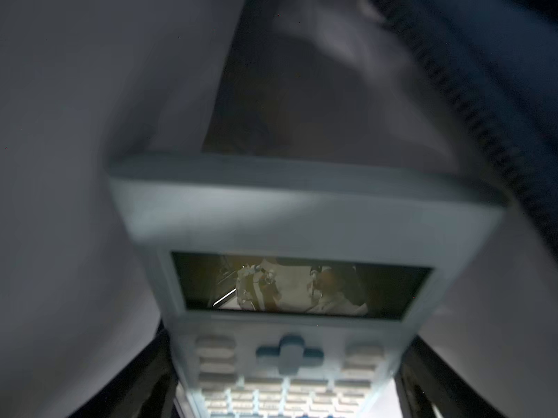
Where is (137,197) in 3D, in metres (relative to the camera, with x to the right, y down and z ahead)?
(-0.031, -0.002, 0.053)

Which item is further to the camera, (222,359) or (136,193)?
(222,359)

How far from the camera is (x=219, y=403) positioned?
0.09 metres

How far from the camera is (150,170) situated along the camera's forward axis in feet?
0.17

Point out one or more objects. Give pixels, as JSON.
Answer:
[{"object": "light-blue calculator", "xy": [306, 232]}]

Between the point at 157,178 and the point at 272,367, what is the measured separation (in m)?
0.07

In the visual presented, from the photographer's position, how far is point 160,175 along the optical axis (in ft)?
0.17

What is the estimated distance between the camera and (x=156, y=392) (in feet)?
0.22

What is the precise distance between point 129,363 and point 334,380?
65mm

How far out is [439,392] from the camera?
0.07m

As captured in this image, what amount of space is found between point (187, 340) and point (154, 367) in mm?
10

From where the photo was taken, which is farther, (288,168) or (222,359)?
(222,359)

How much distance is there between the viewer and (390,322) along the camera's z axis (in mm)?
70

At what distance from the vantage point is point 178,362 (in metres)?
0.08

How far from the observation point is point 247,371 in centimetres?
8.2

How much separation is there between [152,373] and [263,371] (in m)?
0.03

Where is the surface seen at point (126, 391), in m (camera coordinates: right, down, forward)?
(-0.038, 0.043, 0.062)
